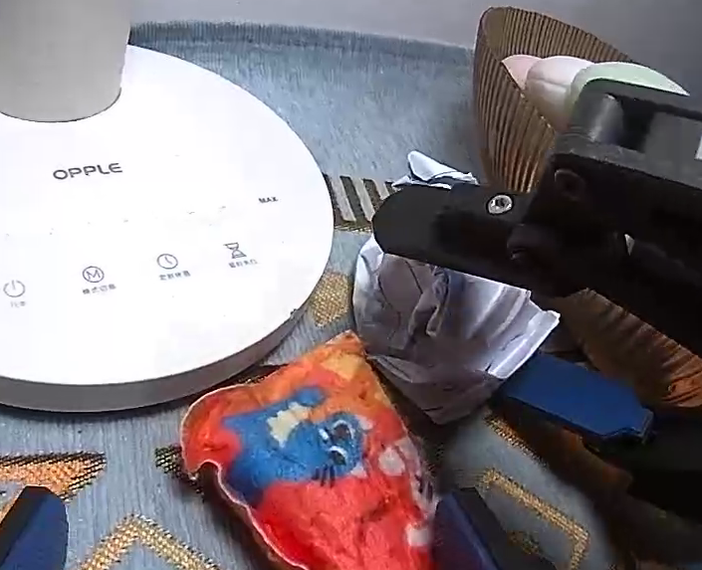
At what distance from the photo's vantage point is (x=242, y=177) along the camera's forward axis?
0.185m

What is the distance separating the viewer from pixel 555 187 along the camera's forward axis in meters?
0.094

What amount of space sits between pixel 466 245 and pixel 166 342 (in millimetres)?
70

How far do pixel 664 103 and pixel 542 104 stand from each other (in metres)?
0.129

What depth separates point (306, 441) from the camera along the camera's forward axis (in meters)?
0.127

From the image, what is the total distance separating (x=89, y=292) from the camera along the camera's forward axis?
0.134 metres

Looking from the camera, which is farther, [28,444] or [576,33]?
[576,33]

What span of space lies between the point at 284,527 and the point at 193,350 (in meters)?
0.046

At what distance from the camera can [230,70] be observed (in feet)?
0.827

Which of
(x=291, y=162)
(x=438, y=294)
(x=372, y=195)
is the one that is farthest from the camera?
(x=372, y=195)

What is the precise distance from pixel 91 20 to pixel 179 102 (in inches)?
1.99

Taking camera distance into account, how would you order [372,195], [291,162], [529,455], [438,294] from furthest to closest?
1. [372,195]
2. [291,162]
3. [529,455]
4. [438,294]

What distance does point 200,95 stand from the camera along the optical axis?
209 millimetres

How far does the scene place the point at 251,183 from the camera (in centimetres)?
18.6

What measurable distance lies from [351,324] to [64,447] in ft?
0.306

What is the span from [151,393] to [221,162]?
85 mm

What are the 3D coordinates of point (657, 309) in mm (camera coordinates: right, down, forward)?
(58, 4, 104)

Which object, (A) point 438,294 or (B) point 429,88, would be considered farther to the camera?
(B) point 429,88

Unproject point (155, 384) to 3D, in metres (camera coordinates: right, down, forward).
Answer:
(-0.043, 0.022, 0.129)

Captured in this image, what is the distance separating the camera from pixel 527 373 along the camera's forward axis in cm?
17.5

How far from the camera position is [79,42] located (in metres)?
0.158

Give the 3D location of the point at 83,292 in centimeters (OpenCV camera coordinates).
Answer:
(-6.2, 0.1, 13.4)

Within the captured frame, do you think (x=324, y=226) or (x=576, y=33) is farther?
(x=576, y=33)
